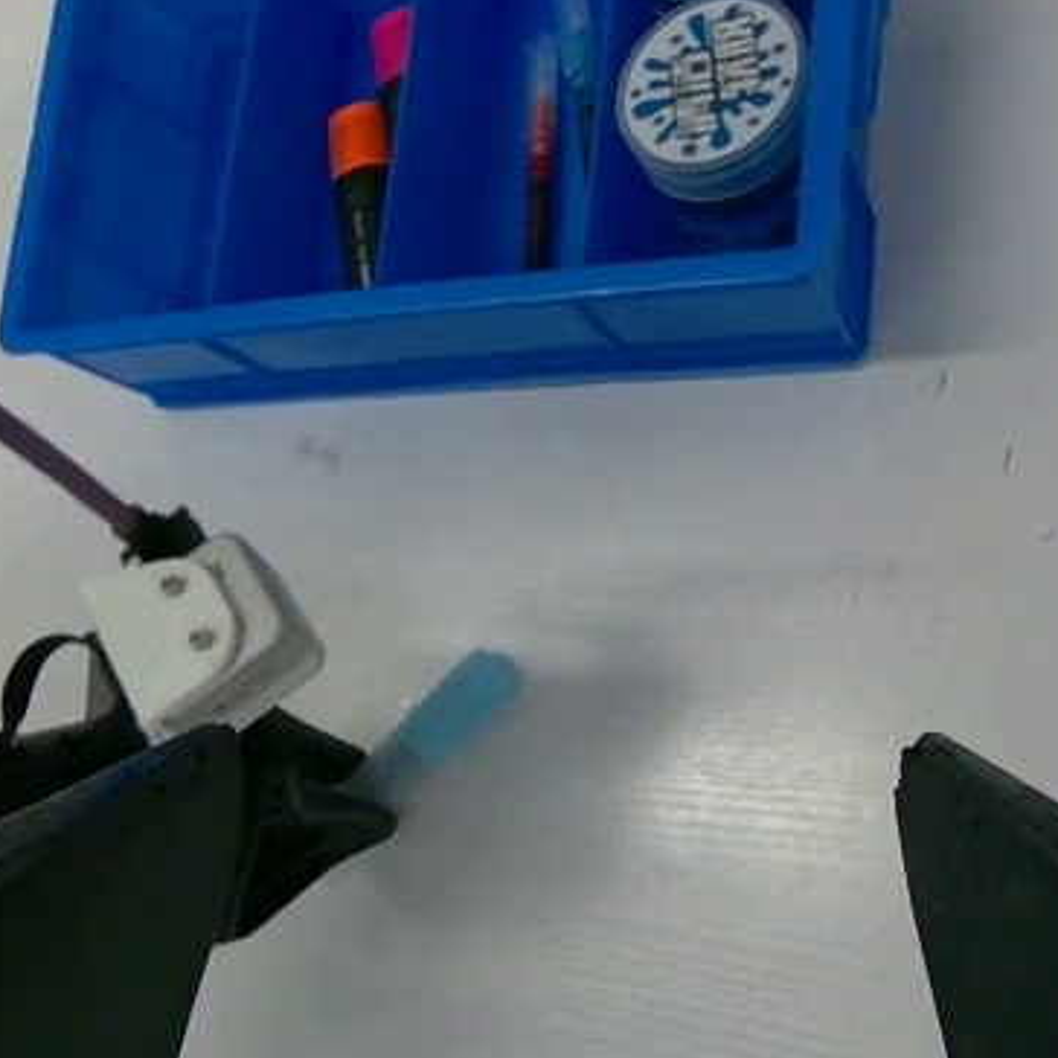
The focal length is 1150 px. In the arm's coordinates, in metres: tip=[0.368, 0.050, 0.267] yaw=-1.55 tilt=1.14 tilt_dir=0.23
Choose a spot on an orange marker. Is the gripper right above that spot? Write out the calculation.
Orange marker: pixel (356, 155)
Where the gripper would land: (911, 822)
Offset right in the image ~ -0.210 m
Offset up in the image ~ 0.281 m
Image right, in the arm's axes = (cos(yaw), sin(yaw)) = (cos(-1.55), sin(-1.55)) = (0.021, -1.000)
Image up, in the arm's axes = (-sin(yaw), cos(yaw)) = (1.000, 0.021)
Move = offset right * image right + offset up * image up = -0.210 * (0.021, -1.000) + 0.281 * (1.000, 0.021) = (0.277, 0.216) m
Goal = tip + move = (0.368, 0.050) + (0.277, 0.216) = (0.645, 0.266) m
Length of the move = sqrt(0.277**2 + 0.216**2) = 0.351 m
Lined up (within 0.02 m)? 0.351 >= 0.02, so no
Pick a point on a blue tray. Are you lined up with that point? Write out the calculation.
Blue tray: pixel (472, 326)
Where the gripper would land: (911, 822)
Offset right in the image ~ -0.128 m
Offset up in the image ~ 0.169 m
Image right, in the arm's axes = (cos(yaw), sin(yaw)) = (cos(-1.55), sin(-1.55)) = (0.021, -1.000)
Image up, in the arm's axes = (-sin(yaw), cos(yaw)) = (1.000, 0.021)
Move = offset right * image right + offset up * image up = -0.128 * (0.021, -1.000) + 0.169 * (1.000, 0.021) = (0.166, 0.132) m
Goal = tip + move = (0.368, 0.050) + (0.166, 0.132) = (0.534, 0.182) m
Length of the move = sqrt(0.166**2 + 0.132**2) = 0.212 m
Lined up (within 0.02 m)? 0.212 >= 0.02, so no
